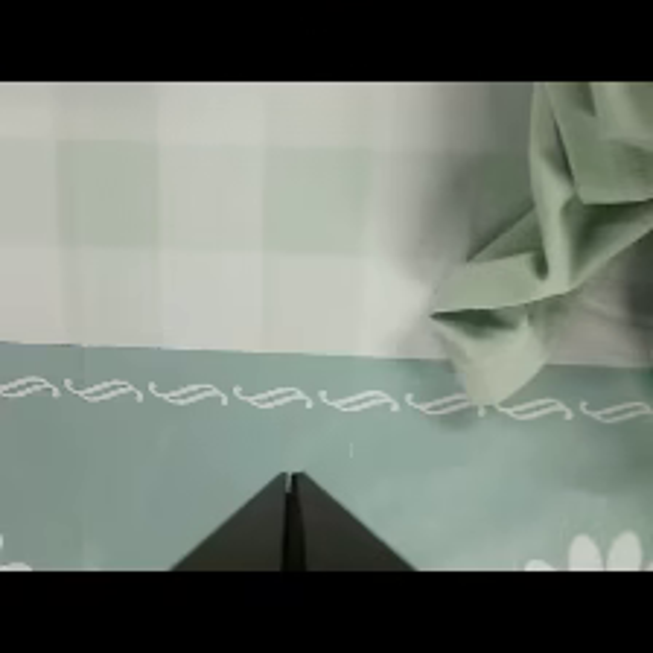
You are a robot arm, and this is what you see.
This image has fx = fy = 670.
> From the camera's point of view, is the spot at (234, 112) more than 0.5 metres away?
No
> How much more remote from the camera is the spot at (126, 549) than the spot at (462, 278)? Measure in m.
0.046 metres
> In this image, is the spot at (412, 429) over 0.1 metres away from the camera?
Yes
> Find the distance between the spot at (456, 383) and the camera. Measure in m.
0.280 metres
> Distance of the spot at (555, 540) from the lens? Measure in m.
0.291 metres
